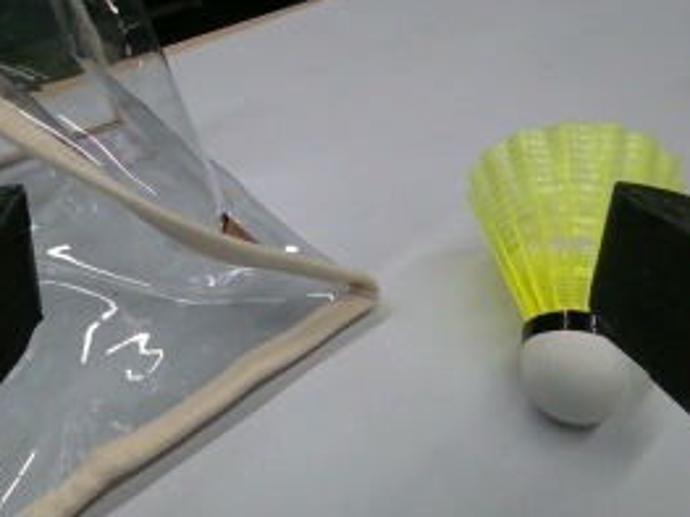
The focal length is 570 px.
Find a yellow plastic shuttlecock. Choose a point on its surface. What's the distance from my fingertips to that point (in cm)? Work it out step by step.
Where the fingertips would meet: pixel (324, 240), depth ≈ 11.4 cm
Yellow plastic shuttlecock: pixel (544, 179), depth ≈ 17.3 cm
Forward = object depth - fingertip depth = 17.3 - 11.4 = 5.9 cm
Right of the fingertips ≈ 7.2 cm
Down from the fingertips ≈ -1.4 cm
Straight-line distance = √(forward² + right² + down²) = √(5.9² + 7.2² + (-1.4)²) = 9.4 cm
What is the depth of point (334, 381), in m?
0.177
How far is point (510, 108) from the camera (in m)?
0.325
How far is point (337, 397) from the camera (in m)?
0.172
